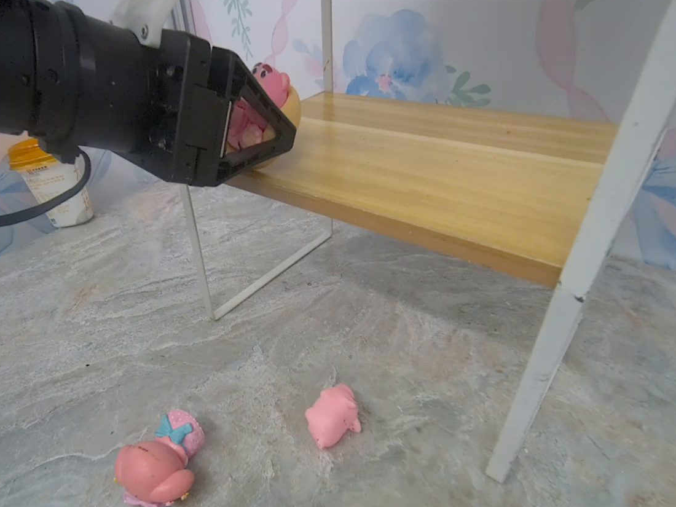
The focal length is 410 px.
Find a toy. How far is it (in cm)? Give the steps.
Location: (332, 415)
Edge pixels: (308, 425), (357, 406)
Apparent size = √((357 − 308)² + (425 − 406)²) = 53 px
Physical size ≈ 3.8 cm
Distance from the camera = focal length × physical size / apparent size = 410 × 3.8 / 53 = 29.4 cm
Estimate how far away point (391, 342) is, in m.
0.386
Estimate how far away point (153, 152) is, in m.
0.224
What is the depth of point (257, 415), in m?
0.338
